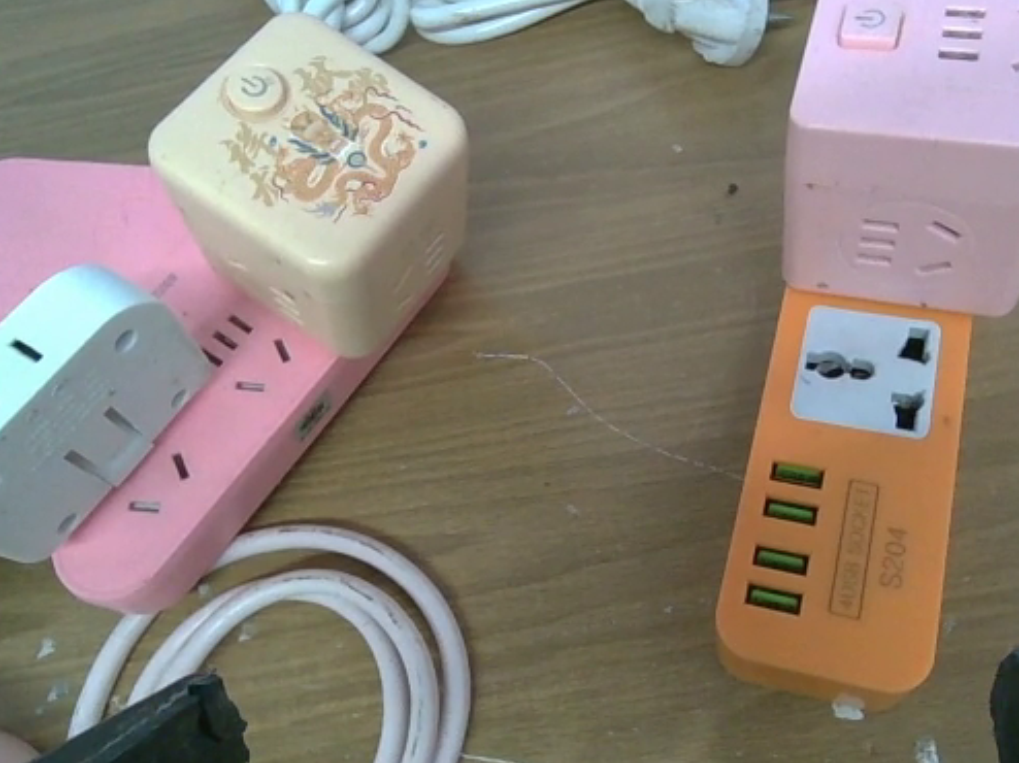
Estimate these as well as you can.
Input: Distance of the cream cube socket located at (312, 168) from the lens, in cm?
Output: 18.4
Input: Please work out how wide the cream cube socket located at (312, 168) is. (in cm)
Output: 7.4
